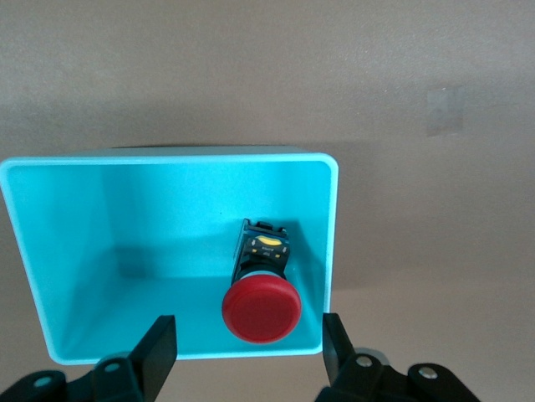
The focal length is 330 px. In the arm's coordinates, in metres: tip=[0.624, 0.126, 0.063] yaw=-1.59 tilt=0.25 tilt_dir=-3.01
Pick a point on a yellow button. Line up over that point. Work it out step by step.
Yellow button: pixel (268, 240)
Where the gripper would land: (249, 327)
Error right in the picture ≈ 0.011 m
Error up in the picture ≈ 0.034 m
Picture right, in the arm's axes = (cos(yaw), sin(yaw)) = (cos(-1.59), sin(-1.59)) = (-0.019, -1.000)
Picture up, in the arm's axes = (-sin(yaw), cos(yaw)) = (1.000, -0.019)
Move = error right × picture right + error up × picture up = 0.011 × (-0.019, -1.000) + 0.034 × (1.000, -0.019) = (0.034, -0.012) m
Goal = tip + move = (0.624, 0.126) + (0.034, -0.012) = (0.658, 0.114) m
Length of the move = √(0.034² + (-0.012)²) = 0.036 m
Lined up to begin with (within 0.02 m)? 0.036 ≥ 0.02, so no
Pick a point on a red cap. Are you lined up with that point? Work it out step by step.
Red cap: pixel (261, 303)
Where the gripper would land: (249, 327)
Error right in the picture ≈ 0.006 m
Error up in the picture ≈ 0.020 m
Picture right, in the arm's axes = (cos(yaw), sin(yaw)) = (cos(-1.59), sin(-1.59)) = (-0.019, -1.000)
Picture up, in the arm's axes = (-sin(yaw), cos(yaw)) = (1.000, -0.019)
Move = error right × picture right + error up × picture up = 0.006 × (-0.019, -1.000) + 0.020 × (1.000, -0.019) = (0.020, -0.006) m
Goal = tip + move = (0.624, 0.126) + (0.020, -0.006) = (0.644, 0.120) m
Length of the move = √(0.020² + (-0.006)²) = 0.021 m
Lined up (within 0.02 m)? 0.021 ≥ 0.02, so no
